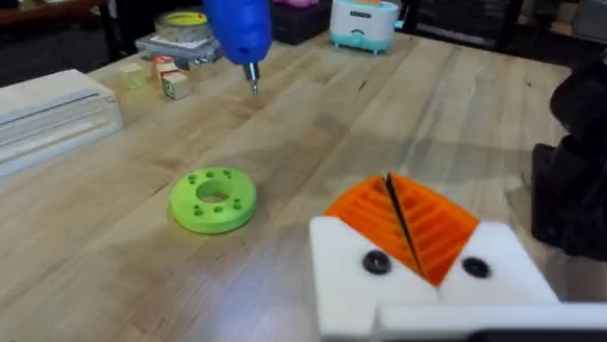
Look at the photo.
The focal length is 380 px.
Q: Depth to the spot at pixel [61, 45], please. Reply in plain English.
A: 286.5 centimetres, roughly.
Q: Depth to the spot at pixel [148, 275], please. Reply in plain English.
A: 33.1 centimetres, roughly.
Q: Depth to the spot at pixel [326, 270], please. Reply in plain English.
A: 11.2 centimetres, roughly.
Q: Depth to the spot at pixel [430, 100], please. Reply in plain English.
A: 64.6 centimetres, roughly.
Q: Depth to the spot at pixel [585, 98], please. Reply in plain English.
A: 36.2 centimetres, roughly.
